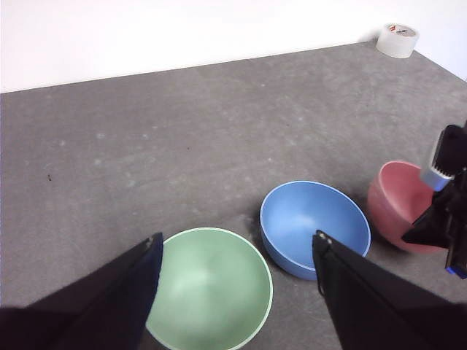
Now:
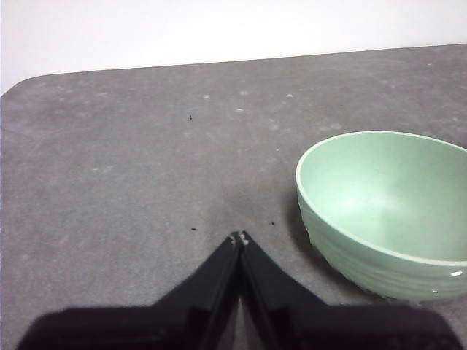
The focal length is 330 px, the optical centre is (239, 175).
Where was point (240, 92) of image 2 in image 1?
[97, 135]
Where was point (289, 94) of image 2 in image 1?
[144, 134]
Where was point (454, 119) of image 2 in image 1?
[269, 159]
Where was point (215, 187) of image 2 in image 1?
[82, 268]
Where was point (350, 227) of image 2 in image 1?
[185, 292]
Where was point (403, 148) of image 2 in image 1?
[214, 237]
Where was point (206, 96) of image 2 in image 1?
[62, 143]
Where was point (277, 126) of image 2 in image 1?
[133, 182]
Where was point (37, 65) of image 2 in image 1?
out of view
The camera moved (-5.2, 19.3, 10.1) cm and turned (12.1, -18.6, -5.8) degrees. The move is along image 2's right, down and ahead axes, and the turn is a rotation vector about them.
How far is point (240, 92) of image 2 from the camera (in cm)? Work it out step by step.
Match in image 1: (97, 135)
Lens distortion: small
With the camera's turn undone = (97, 135) rotated by (-12.1, 18.6, 5.8) degrees = (213, 198)
Disparity in y = 198 - 92 = 106 px
Pixels from centre = 198 - 175 = 23 px
Depth = (focal length * move down - pixels from centre * move ahead) / disparity = (330 * 19.3 - 23 * 10.1) / 106 = (6369 - 232.3) / 106 = 6136.7 / 106 = 57.9 cm
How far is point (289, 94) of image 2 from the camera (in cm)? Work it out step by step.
Match in image 1: (144, 134)
Lens distortion: small
With the camera's turn undone = (144, 134) rotated by (-12.1, 18.6, 5.8) degrees = (255, 201)
Disparity in y = 201 - 94 = 107 px
Pixels from centre = 201 - 175 = 26 px
Depth = (focal length * move down - pixels from centre * move ahead) / disparity = (330 * 19.3 - 26 * 10.1) / 107 = (6369 - 262.6) / 107 = 6106.4 / 107 = 57.1 cm
